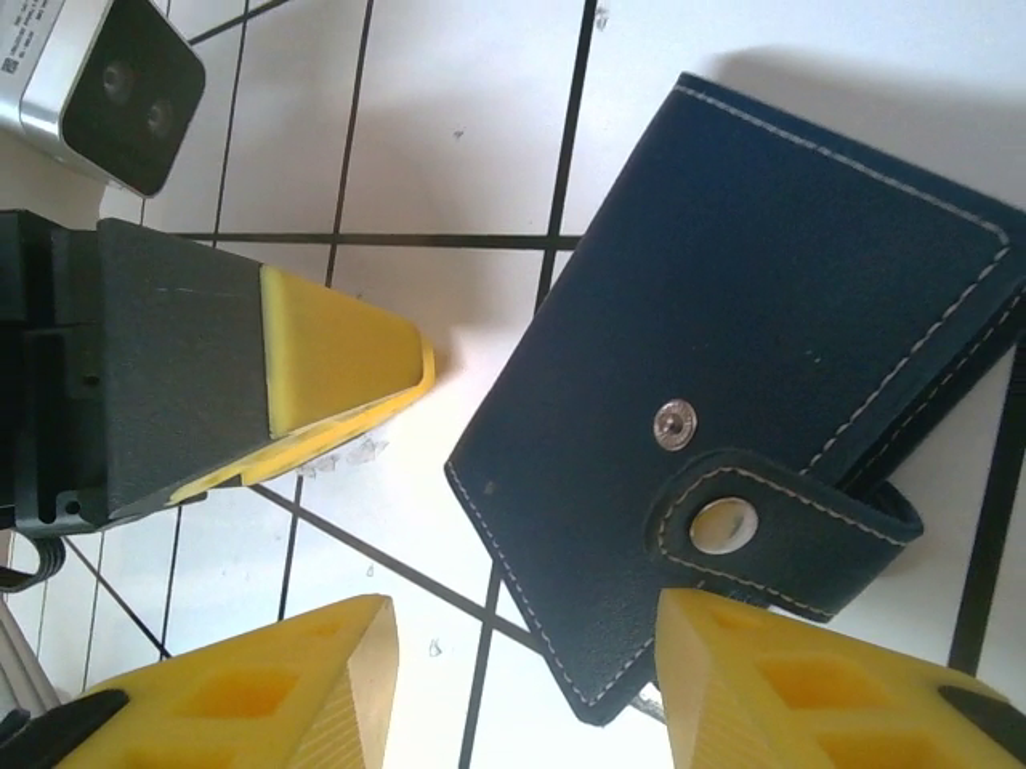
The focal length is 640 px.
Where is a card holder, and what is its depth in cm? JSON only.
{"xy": [781, 297], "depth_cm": 10.0}
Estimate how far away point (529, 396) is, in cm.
13.7
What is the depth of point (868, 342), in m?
0.090
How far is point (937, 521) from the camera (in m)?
0.105
